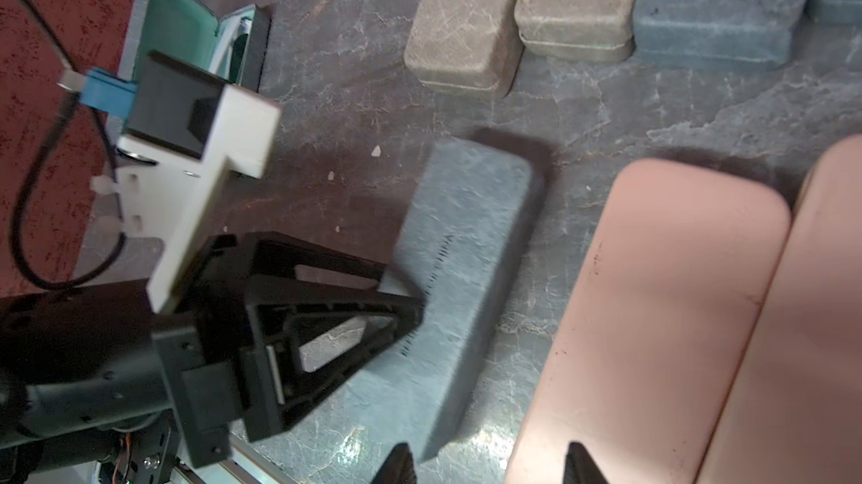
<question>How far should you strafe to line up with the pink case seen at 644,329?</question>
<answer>Right: 0.065 meters.</answer>
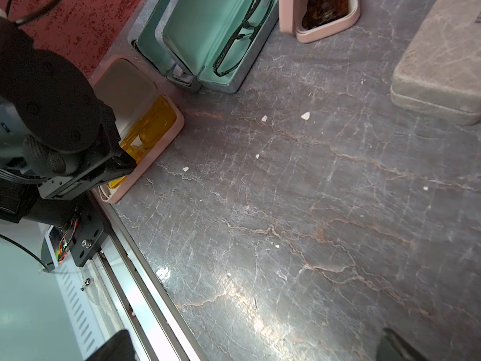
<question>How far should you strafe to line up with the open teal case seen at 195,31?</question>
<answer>Left: 0.074 meters.</answer>
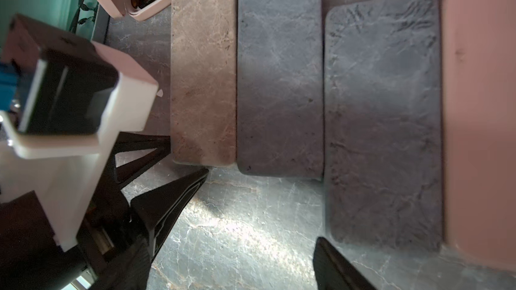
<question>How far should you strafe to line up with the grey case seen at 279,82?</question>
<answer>Right: 0.038 meters.</answer>
